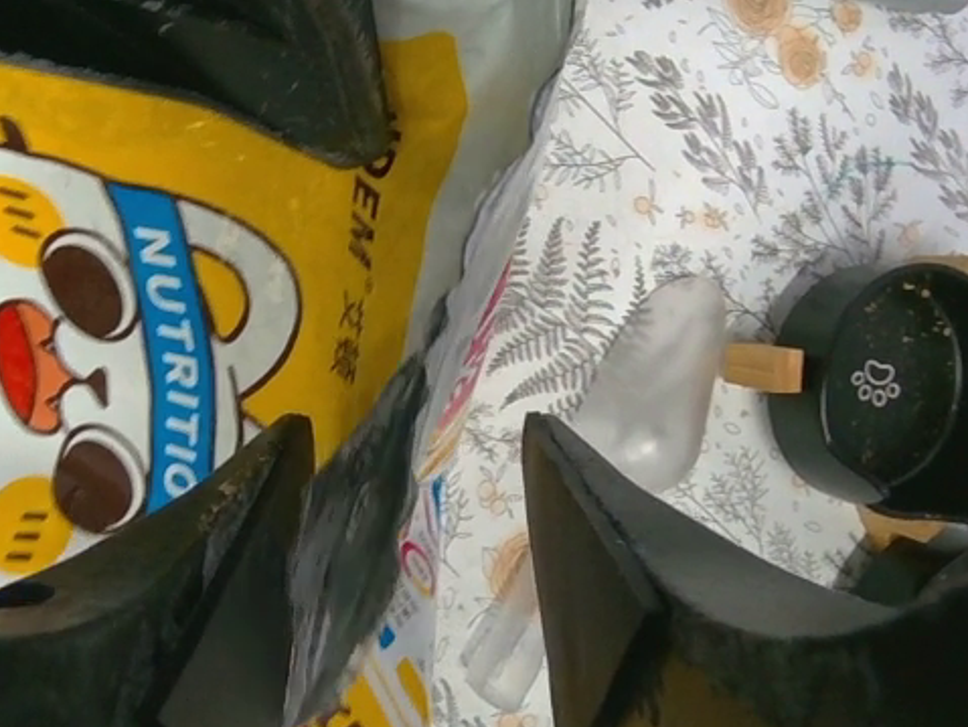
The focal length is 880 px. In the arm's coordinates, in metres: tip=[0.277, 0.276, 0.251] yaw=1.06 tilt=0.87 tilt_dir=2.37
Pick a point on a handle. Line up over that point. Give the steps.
Handle: at (762, 367)
Spot straight below the gripper: (416, 429)
Gap right in the image ~ 0.235 m
Gap up in the image ~ -0.015 m (measured in the arm's xy plane; from this camera angle, the point appears above the landing spot)
Image right, in the arm's axes = (cos(yaw), sin(yaw)) = (cos(1.06), sin(1.06)) = (0.489, 0.872)
Image up, in the arm's axes = (-sin(yaw), cos(yaw)) = (-0.872, 0.489)
Move = gap right * image right + gap up * image up = 0.235 * (0.489, 0.872) + (-0.015) * (-0.872, 0.489) = (0.128, 0.198) m
New position = tip + move = (0.277, 0.276) + (0.128, 0.198) = (0.405, 0.474) m
Distance to move = sqrt(0.128**2 + 0.198**2) = 0.236 m
Lined up to begin with (within 0.02 m)? 0.236 >= 0.02, so no
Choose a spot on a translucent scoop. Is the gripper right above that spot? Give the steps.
Translucent scoop: at (642, 412)
Spot straight below the gripper: (416, 429)
Gap right in the image ~ 0.182 m
Gap up in the image ~ -0.037 m
Image right, in the arm's axes = (cos(yaw), sin(yaw)) = (cos(1.06), sin(1.06)) = (0.489, 0.872)
Image up, in the arm's axes = (-sin(yaw), cos(yaw)) = (-0.872, 0.489)
Move = gap right * image right + gap up * image up = 0.182 * (0.489, 0.872) + (-0.037) * (-0.872, 0.489) = (0.121, 0.141) m
New position = tip + move = (0.277, 0.276) + (0.121, 0.141) = (0.398, 0.417) m
Distance to move = sqrt(0.121**2 + 0.141**2) = 0.186 m
Lined up (within 0.02 m)? 0.186 >= 0.02, so no
